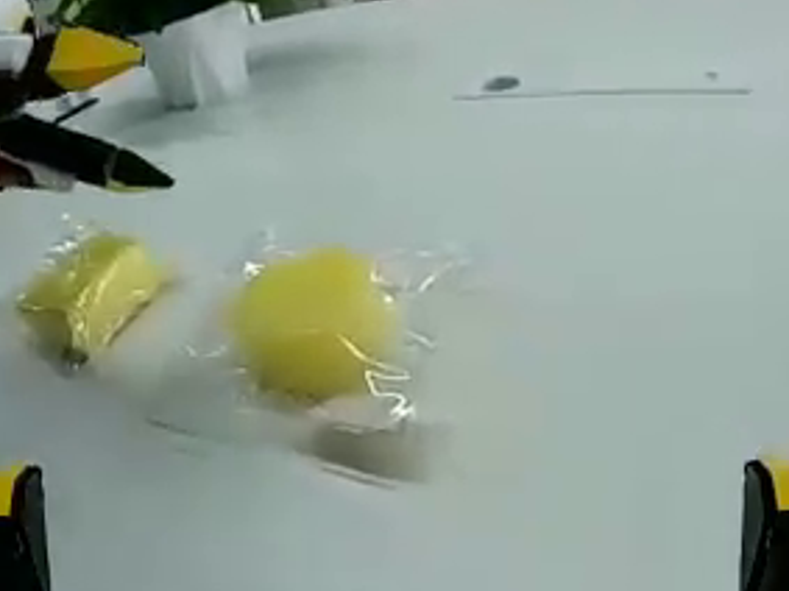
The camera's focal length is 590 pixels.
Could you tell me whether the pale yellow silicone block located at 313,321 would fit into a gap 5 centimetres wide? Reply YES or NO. NO.
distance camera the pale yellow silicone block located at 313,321 Its depth is about 26.8 centimetres.
